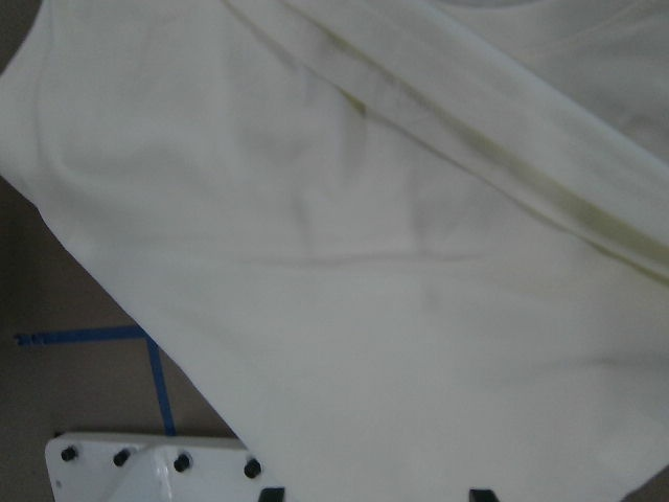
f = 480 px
Question: Could you estimate how far point [392, 235] is from the camera, in millimetres?
Answer: Approximately 271 millimetres.

Question: Where along the depth axis is point [473, 279], counting from the camera, in millimetres?
Answer: Approximately 256 millimetres.

Question: What is the distance between the camera and point [506, 361], in millimetres?
Answer: Approximately 252 millimetres.

